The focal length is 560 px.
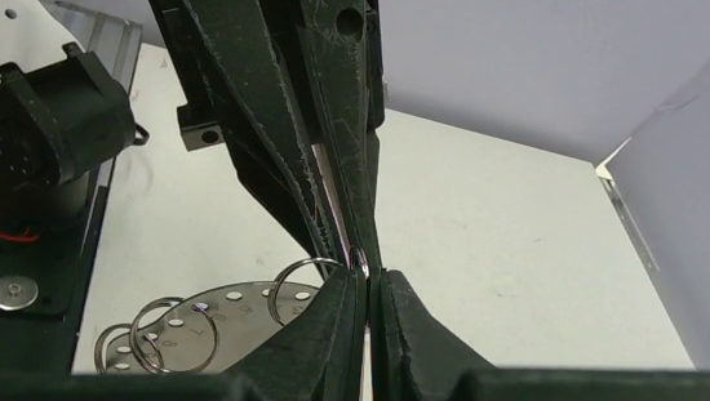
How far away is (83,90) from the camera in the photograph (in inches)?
15.05

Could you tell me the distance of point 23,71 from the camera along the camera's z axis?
36.4 cm

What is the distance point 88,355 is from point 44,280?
6.8cm

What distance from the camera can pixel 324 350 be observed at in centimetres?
8.9

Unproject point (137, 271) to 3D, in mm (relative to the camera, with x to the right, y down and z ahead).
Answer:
(-181, 59, 472)

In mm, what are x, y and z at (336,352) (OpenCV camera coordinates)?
(-3, 25, 92)

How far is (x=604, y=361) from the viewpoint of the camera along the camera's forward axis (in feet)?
2.057

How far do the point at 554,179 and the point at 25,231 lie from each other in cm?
68.8

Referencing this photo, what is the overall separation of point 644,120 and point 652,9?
213 millimetres

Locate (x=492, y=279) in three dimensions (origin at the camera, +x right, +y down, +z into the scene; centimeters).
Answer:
(16.0, 9.1, 64.1)

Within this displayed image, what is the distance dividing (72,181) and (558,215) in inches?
24.40

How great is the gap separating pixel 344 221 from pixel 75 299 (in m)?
0.356

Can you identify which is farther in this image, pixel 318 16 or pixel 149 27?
pixel 149 27

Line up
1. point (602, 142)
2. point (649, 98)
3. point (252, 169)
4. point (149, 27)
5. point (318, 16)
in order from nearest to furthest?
point (318, 16), point (252, 169), point (149, 27), point (649, 98), point (602, 142)

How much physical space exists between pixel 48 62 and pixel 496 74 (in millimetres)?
568

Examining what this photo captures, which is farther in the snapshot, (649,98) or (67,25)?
(649,98)

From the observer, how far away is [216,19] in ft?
0.493

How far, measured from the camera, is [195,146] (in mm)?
212

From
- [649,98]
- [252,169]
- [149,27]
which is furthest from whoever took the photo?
[649,98]

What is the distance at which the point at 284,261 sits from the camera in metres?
0.539

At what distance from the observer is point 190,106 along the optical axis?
20.7cm

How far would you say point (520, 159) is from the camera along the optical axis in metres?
0.836

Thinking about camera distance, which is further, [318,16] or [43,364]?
[43,364]
